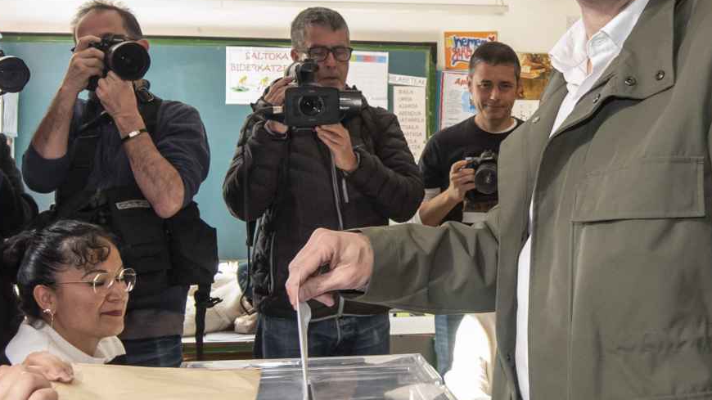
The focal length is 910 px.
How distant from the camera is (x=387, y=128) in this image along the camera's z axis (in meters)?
2.68

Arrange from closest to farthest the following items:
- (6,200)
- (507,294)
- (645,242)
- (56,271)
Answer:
(645,242), (507,294), (56,271), (6,200)

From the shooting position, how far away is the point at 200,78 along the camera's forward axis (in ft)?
15.5

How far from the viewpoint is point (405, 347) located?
176 inches

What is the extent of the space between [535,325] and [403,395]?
0.19 m

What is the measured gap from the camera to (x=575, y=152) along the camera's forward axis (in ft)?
3.54

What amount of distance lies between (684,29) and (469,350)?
1669 mm

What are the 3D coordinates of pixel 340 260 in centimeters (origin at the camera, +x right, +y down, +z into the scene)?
(-2, 8, 114)

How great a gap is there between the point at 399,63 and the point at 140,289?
3.02m

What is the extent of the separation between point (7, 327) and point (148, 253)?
0.47 metres

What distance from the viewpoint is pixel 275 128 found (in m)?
2.41

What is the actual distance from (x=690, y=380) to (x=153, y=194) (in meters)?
1.51

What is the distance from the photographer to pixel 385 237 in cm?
121

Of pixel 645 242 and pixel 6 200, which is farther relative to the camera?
pixel 6 200

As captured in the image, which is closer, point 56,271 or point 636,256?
point 636,256

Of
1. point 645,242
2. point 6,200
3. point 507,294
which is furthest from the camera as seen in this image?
point 6,200

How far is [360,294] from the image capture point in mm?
1196

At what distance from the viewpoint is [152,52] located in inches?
185

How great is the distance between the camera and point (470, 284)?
1.27m

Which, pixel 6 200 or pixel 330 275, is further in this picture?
pixel 6 200

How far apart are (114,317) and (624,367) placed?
1341 millimetres

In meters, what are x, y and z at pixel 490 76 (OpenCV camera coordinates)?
(0.45, -0.42, 3.09)

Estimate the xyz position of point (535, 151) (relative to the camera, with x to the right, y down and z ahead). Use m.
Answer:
(0.23, -0.06, 1.21)
